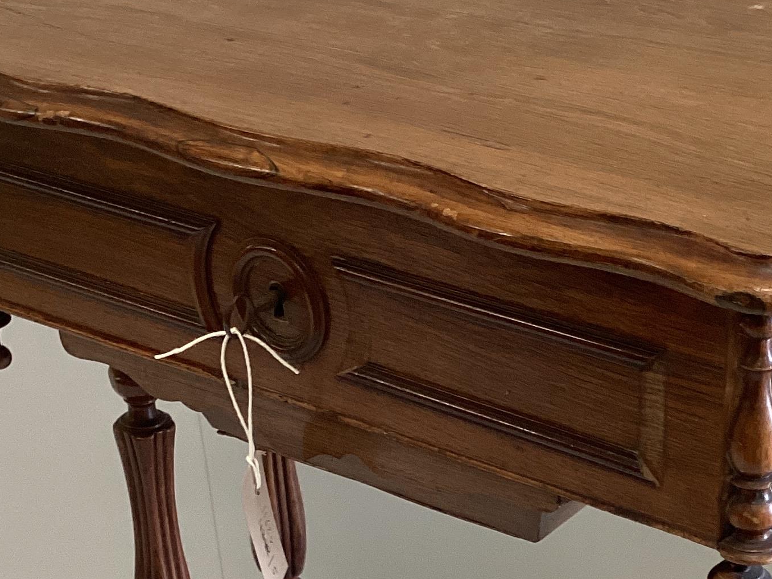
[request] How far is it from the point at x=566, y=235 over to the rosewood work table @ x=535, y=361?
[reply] 0.1 m
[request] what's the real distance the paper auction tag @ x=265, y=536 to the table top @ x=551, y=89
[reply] 0.3 m
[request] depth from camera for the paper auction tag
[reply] 1.5 m
